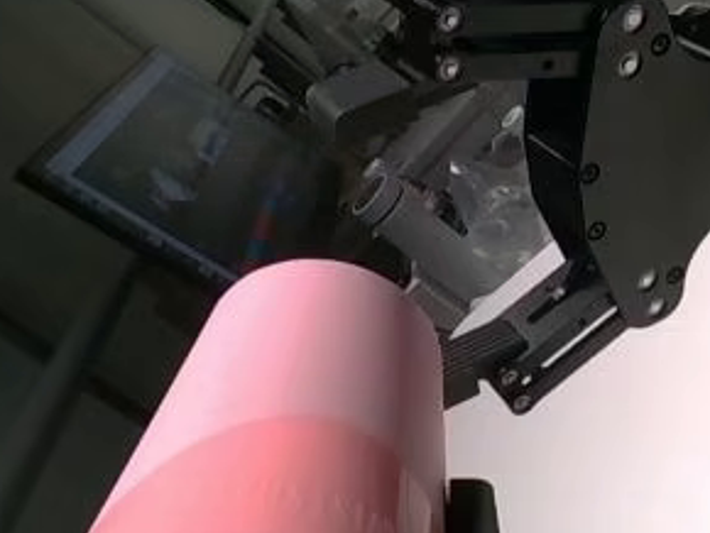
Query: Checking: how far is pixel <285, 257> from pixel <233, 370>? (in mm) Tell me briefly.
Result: The 3D distance between pixel <285, 257> and pixel <233, 370> comes to 1066 millimetres.
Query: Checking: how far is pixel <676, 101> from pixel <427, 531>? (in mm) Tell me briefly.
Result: The 3D distance between pixel <676, 101> and pixel <427, 531> comes to 125 millimetres.
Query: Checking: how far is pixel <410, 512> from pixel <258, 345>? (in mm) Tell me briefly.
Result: The 3D distance between pixel <410, 512> and pixel <258, 345> comes to 44 millimetres.
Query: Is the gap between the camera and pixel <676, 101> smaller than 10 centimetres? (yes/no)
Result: No.
